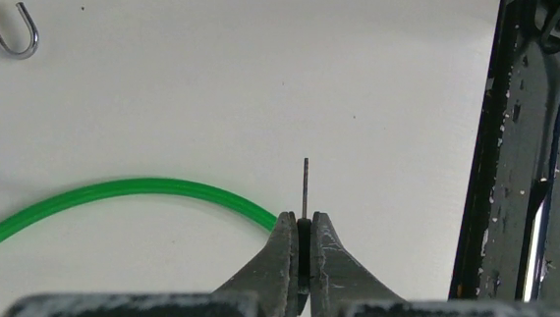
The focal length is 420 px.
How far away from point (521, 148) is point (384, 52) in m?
0.155

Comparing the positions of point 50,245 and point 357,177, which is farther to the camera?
point 357,177

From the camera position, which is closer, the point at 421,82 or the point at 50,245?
the point at 50,245

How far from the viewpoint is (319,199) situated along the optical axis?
1.100 ft

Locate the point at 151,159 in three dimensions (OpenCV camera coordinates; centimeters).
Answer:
(-9.3, 0.1, 31.7)

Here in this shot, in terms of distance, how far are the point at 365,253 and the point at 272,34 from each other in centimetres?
19.2

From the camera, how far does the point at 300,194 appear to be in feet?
1.093

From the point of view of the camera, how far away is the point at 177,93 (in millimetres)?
325

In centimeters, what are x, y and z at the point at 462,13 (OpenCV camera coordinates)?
(16.7, -13.3, 37.7)

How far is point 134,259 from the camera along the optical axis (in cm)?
30.8

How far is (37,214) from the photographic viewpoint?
292 mm

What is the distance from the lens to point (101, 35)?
32.1cm

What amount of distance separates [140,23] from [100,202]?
0.136 m

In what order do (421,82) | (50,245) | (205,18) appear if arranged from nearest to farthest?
1. (50,245)
2. (205,18)
3. (421,82)

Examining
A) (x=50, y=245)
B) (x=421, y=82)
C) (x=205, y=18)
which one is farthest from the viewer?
(x=421, y=82)

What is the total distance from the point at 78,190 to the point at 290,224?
222mm

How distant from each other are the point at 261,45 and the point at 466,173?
207mm

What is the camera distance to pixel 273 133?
335 millimetres

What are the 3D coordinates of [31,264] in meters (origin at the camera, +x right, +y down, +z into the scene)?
(-0.168, 0.072, 0.297)

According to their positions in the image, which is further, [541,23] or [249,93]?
[541,23]

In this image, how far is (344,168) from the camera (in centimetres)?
34.2

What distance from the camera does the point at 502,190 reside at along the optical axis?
1.191 ft

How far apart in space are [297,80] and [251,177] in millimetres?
86
